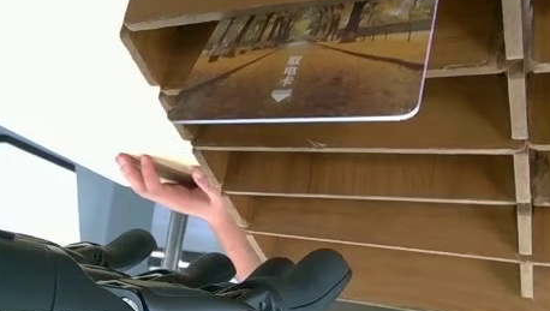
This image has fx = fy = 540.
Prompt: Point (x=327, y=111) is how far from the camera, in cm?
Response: It's 10.1 centimeters away.

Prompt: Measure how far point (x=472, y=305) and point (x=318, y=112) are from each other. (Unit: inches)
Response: I get 5.2 inches.

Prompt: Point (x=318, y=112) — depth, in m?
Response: Around 0.101 meters.

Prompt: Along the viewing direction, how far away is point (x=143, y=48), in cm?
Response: Close to 14.8 centimeters.

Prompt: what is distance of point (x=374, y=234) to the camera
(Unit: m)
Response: Somewhere near 0.190 meters.

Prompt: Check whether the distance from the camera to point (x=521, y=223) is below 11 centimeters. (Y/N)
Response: N

